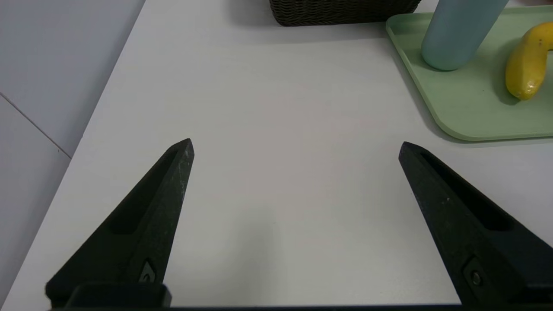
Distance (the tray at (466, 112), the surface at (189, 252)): 0.352 meters
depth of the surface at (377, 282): 0.231 meters
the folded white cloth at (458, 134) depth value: not visible
